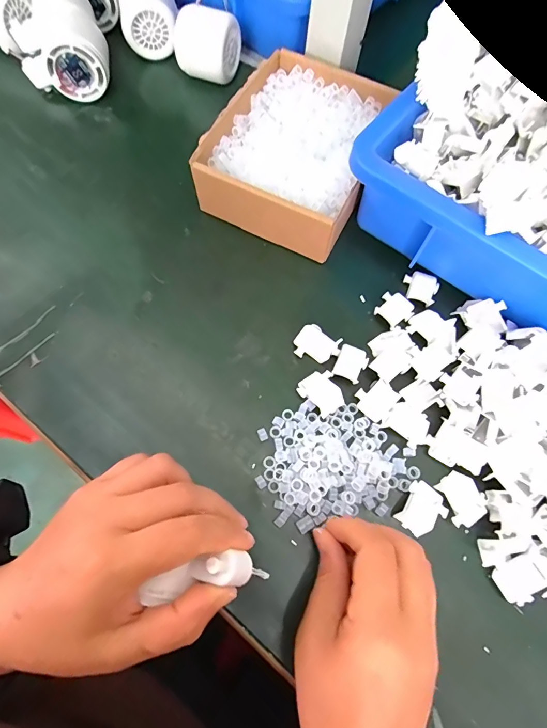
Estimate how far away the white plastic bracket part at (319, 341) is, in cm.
31.1
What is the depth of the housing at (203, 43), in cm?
40.3
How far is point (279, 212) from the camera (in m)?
0.330
